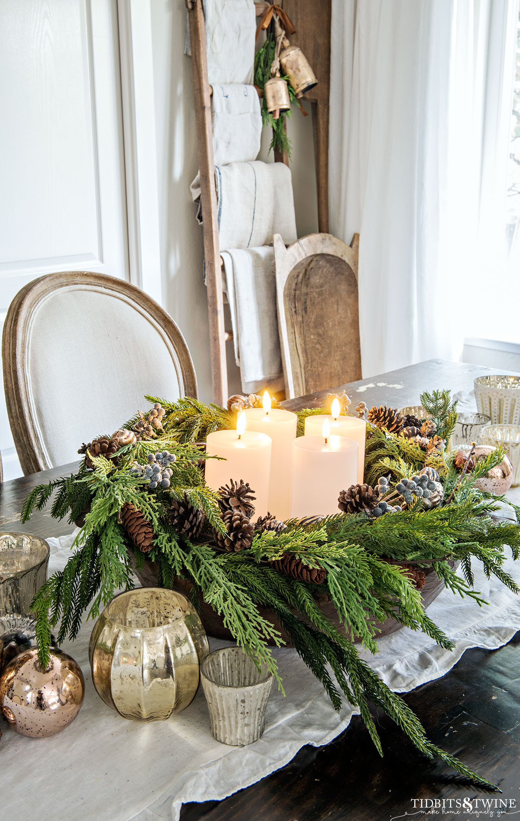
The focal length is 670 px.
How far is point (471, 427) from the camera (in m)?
0.93
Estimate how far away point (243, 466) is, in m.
0.57
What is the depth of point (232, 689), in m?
0.45
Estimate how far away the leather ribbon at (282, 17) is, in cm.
231.6
